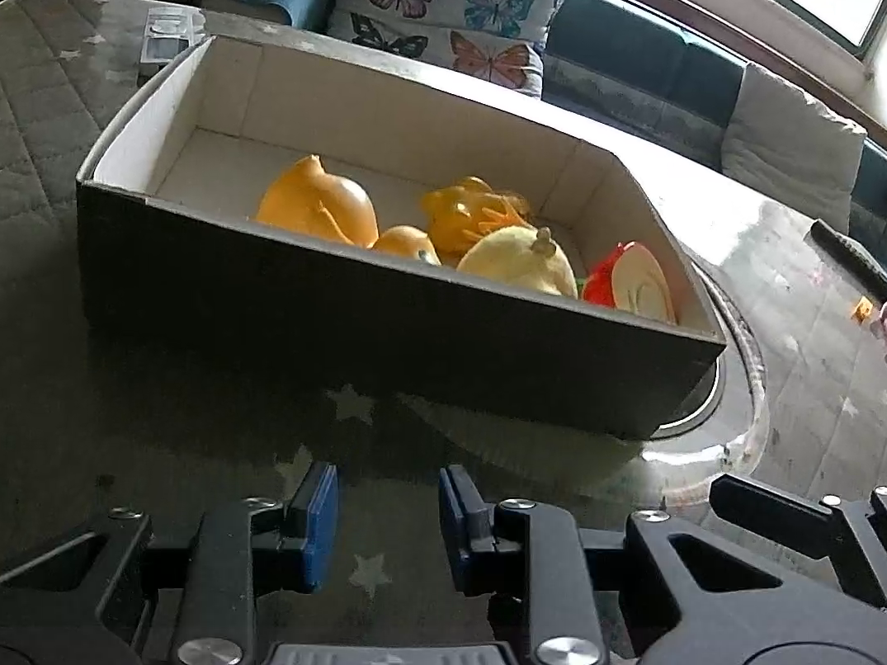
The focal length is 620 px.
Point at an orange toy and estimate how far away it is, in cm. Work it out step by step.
Position in the image: (313, 201)
Edges: (271, 184), (374, 212)
Size in pixels = √((374 - 271)² + (212 - 184)²) = 107 px
Actual size ≈ 4.8 cm
Distance from the camera = focal length · actual size / size in pixels = 620 · 4.8 / 107 = 27.8 cm
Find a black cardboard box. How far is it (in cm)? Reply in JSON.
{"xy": [176, 265], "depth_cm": 21.1}
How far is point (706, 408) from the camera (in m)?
0.320
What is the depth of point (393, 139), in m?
0.371
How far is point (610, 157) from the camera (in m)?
0.374
